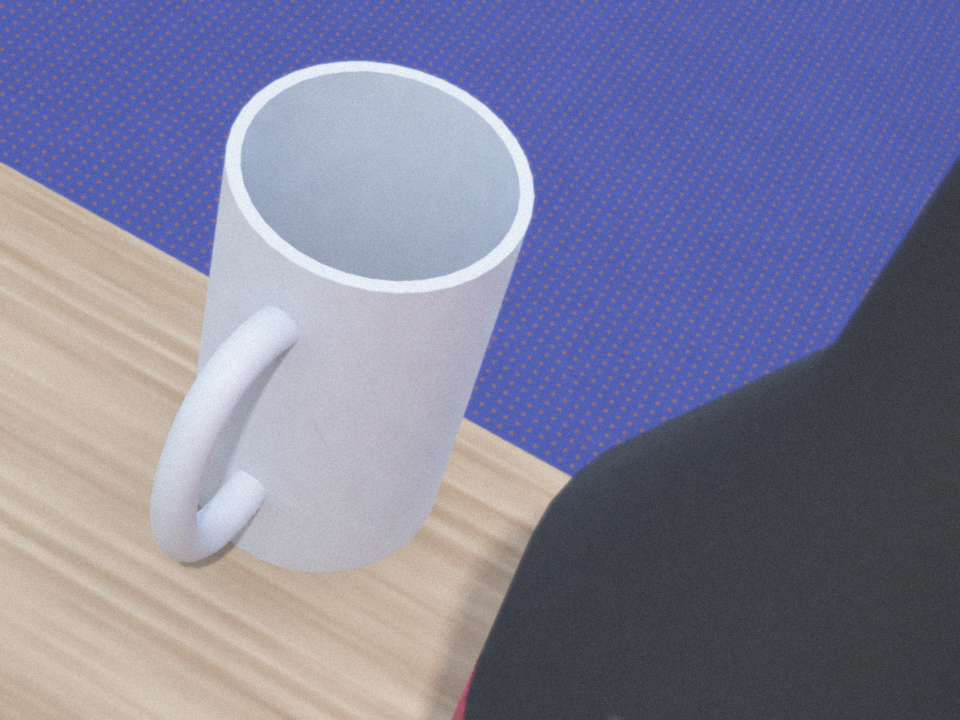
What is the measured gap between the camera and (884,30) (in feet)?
6.46

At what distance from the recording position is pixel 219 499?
417mm

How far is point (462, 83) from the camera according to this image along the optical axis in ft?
5.85

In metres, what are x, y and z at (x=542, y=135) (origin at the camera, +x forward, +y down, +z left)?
(1.761, -0.222, -0.062)

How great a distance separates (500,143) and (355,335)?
0.06 m

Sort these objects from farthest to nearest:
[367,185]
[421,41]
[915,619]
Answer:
[421,41], [367,185], [915,619]

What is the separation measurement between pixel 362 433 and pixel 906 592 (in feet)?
0.72

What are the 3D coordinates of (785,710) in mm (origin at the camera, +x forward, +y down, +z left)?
(201, 40, -34)

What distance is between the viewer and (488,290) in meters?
0.38

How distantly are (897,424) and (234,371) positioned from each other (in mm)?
201

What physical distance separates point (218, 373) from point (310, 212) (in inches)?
3.19

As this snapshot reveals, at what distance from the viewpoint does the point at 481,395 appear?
155.1 centimetres

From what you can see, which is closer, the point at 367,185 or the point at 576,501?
the point at 576,501

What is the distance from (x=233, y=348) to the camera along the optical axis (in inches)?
14.22

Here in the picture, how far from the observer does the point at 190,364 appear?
18.73 inches

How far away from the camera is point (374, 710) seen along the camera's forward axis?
42.6 cm

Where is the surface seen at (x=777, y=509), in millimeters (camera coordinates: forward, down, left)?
(197, 17, -33)

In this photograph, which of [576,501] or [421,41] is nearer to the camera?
[576,501]

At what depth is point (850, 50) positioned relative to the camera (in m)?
1.94

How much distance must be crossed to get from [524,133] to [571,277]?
183 millimetres

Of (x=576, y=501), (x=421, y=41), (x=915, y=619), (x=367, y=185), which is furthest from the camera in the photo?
(x=421, y=41)

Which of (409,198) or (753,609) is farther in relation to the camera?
(409,198)

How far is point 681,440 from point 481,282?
0.505 feet
